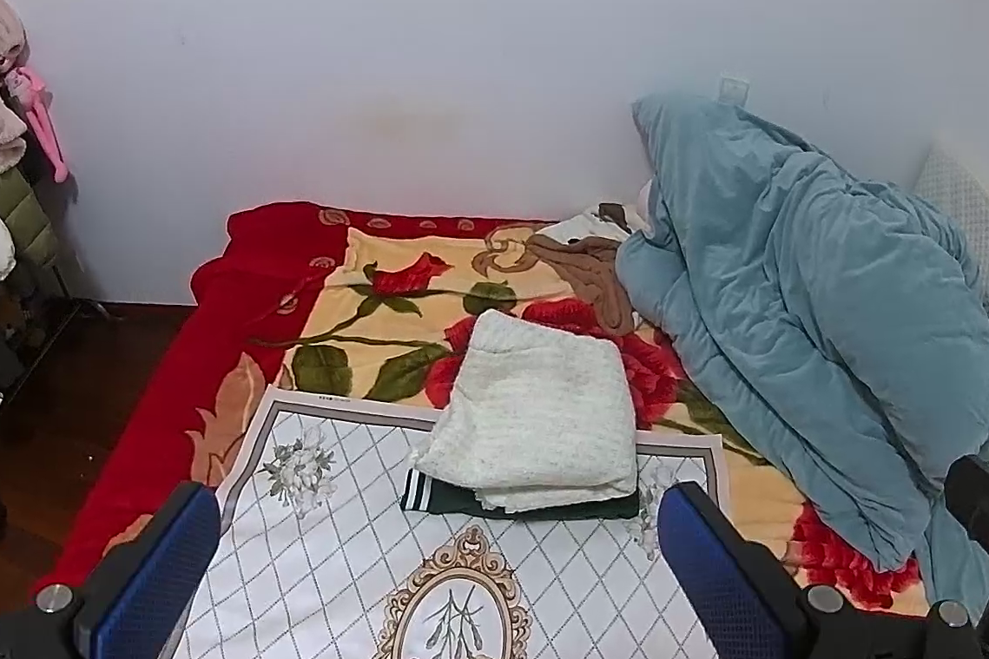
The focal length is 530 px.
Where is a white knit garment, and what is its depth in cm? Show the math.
Location: (535, 427)
Edges: (451, 397), (634, 447)
Apparent span = sqrt((634 - 451)^2 + (447 - 397)^2) = 190 px
True span: about 27.7 cm
Depth = focal length * true span / apparent span = 530 * 27.7 / 190 = 77.3 cm
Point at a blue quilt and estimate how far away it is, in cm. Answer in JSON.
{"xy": [814, 298], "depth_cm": 75.5}
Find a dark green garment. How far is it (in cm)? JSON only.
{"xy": [424, 493], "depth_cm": 81.1}
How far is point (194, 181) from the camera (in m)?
1.477
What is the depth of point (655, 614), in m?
0.641
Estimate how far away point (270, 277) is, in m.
1.254
